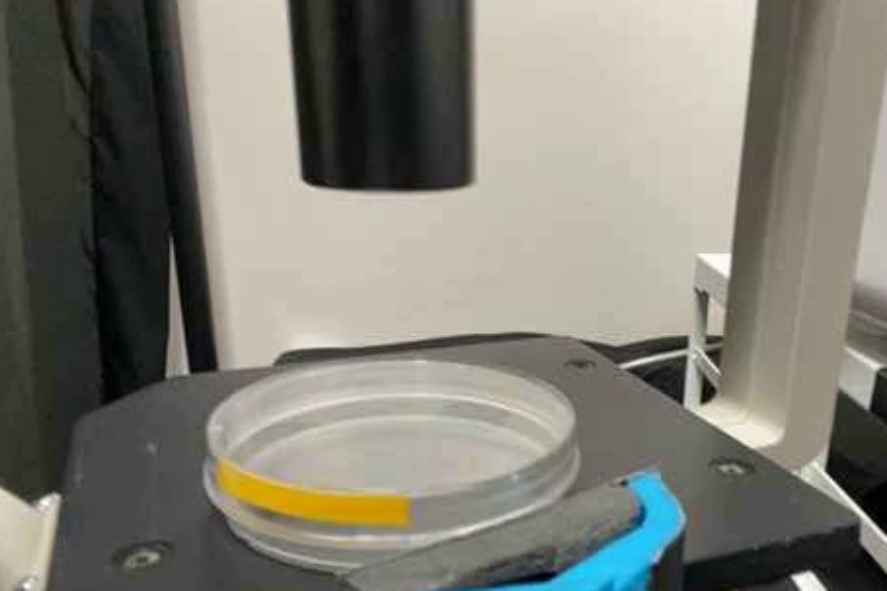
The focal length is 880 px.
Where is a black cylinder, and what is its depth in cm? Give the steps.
Position in the image: (381, 63)
Opposite edges: (293, 58), (472, 58)
Span in the image = 472 − 293 = 179 px
True span ≈ 4.2 cm
Distance from the camera = focal length × true span / span in the image = 880 × 4.2 / 179 = 20.6 cm
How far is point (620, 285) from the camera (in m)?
1.02
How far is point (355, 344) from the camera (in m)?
0.99
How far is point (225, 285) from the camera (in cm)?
95.2
